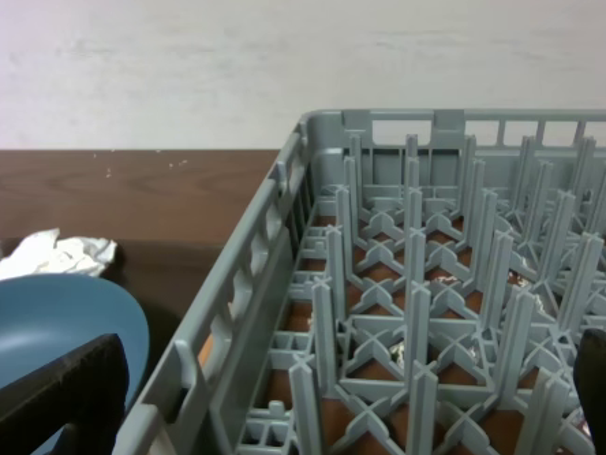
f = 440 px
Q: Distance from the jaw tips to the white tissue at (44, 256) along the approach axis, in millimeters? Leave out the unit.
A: 257
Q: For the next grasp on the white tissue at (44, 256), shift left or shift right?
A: left
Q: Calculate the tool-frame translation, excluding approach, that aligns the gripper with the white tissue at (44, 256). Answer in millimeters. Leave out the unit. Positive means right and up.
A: (-269, -126)
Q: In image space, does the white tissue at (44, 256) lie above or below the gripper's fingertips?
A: above
